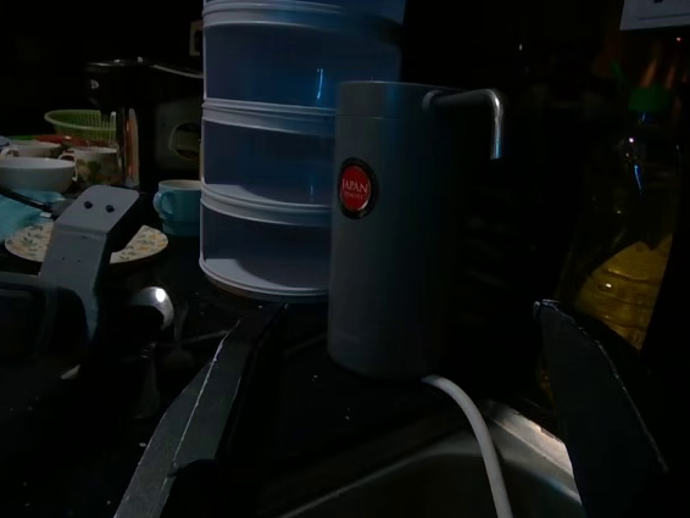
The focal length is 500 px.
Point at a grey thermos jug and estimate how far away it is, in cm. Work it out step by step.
Position in the image: (405, 143)
Opposite edges: (399, 380), (422, 86)
Apparent size = sqrt((422 - 399)^2 + (380 - 86)^2) = 295 px
Actual size: about 23.3 cm
Depth = focal length * actual size / apparent size = 500 * 23.3 / 295 = 39.5 cm
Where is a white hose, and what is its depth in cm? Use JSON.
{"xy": [449, 386], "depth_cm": 40.9}
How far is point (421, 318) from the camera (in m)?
0.400
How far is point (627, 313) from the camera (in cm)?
38.1
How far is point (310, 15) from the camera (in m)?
0.491
